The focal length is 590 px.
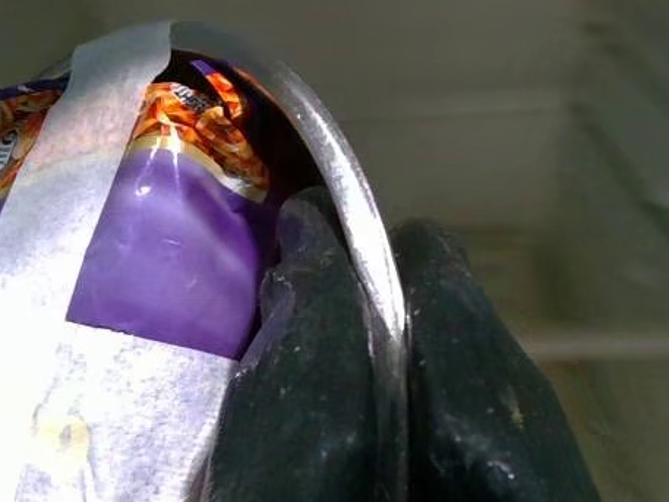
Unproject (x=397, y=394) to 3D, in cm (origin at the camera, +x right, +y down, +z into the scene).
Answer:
(0.7, 1.6, 6.6)

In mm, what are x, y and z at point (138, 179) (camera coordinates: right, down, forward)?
(-33, -12, 98)

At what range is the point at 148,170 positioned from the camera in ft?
0.324

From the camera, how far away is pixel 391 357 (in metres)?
0.068

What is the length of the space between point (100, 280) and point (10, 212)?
0.027 metres

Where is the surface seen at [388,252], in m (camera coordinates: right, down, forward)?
(0.007, 0.000, 0.077)

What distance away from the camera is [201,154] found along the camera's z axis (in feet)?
0.339

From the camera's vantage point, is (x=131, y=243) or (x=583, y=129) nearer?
(x=131, y=243)

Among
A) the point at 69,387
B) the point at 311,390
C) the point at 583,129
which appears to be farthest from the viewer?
the point at 583,129

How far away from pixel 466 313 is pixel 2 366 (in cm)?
7.7

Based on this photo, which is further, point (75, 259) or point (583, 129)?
point (583, 129)

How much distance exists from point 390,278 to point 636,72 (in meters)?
0.322

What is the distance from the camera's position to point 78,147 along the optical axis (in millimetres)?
106

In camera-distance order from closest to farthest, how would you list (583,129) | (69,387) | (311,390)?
(311,390) → (69,387) → (583,129)

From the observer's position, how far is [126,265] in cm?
9.5

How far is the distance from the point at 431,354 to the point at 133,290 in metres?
0.053

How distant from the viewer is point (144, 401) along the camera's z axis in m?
0.093

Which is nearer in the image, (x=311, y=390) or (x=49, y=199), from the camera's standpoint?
(x=311, y=390)

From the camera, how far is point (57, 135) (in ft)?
0.360

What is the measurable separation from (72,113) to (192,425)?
0.063m

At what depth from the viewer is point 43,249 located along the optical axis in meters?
0.100

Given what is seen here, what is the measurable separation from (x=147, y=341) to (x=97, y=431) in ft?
0.050

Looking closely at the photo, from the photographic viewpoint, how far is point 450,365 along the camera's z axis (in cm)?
6.3
